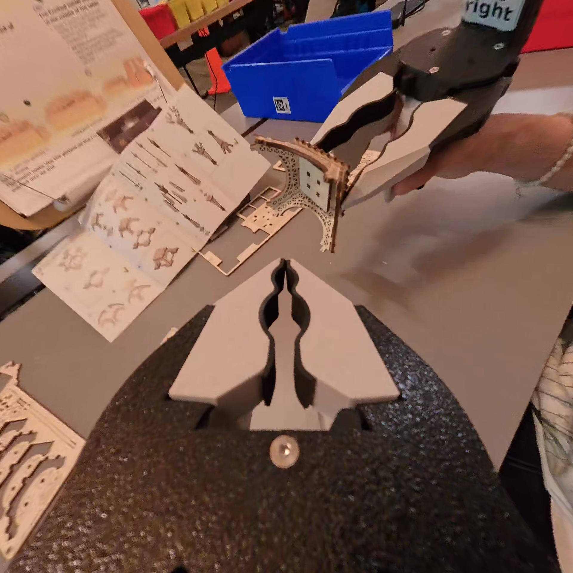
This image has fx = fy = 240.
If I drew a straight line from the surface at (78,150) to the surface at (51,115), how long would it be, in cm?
4.7 cm

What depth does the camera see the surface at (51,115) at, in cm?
31.9 cm

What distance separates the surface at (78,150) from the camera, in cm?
33.4 cm

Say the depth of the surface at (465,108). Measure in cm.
15.8 cm

